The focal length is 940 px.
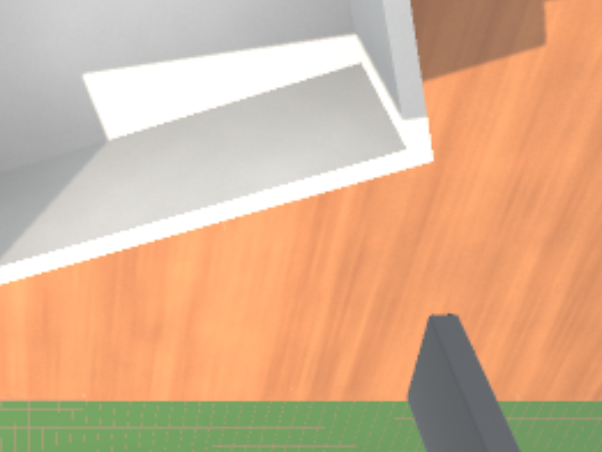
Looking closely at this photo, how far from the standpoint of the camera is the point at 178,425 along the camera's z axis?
162.5 cm

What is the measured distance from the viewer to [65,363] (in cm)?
32.2

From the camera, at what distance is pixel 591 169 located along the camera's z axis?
31.4 cm

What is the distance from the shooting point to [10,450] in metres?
1.585
